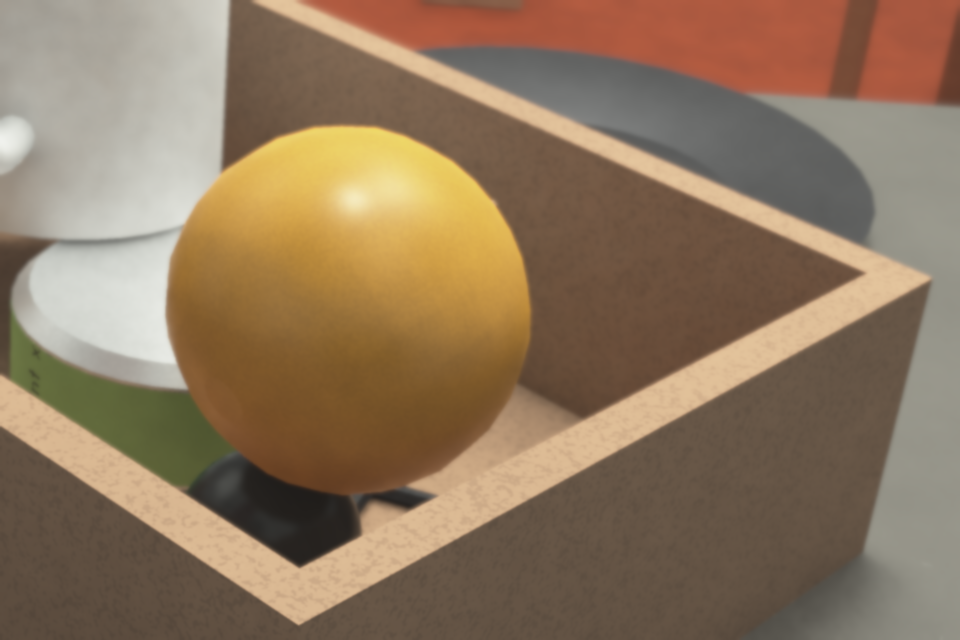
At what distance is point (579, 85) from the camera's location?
0.716 m

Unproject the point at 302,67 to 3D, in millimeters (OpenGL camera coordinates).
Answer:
(-49, 69, -559)

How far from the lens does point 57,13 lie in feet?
1.573

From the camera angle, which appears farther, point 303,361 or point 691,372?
point 691,372

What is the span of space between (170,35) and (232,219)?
0.416ft

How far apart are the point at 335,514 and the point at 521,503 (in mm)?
71

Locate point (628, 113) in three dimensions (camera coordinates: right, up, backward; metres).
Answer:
(0.052, 0.072, -0.707)

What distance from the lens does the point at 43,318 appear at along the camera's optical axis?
18.50 inches

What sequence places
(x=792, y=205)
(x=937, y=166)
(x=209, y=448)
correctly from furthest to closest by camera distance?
(x=937, y=166) → (x=792, y=205) → (x=209, y=448)

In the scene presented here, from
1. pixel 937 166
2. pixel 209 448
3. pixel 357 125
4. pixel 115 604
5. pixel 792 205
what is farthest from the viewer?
pixel 937 166

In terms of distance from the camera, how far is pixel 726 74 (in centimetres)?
253.3

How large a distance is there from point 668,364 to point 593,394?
0.090 feet

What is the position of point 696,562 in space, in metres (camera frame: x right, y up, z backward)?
(0.045, -0.050, -0.423)

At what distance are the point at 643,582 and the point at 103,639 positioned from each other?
0.364ft

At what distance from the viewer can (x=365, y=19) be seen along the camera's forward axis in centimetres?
255.1

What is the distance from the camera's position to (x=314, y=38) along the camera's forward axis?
1.813ft

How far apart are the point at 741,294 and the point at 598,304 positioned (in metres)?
0.044

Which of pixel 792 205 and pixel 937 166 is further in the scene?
pixel 937 166

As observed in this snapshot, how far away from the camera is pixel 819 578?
0.479 meters

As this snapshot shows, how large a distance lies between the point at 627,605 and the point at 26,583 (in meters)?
0.118

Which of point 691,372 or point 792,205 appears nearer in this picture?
point 691,372

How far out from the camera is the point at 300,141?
39.1 centimetres

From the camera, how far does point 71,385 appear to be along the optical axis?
0.463m
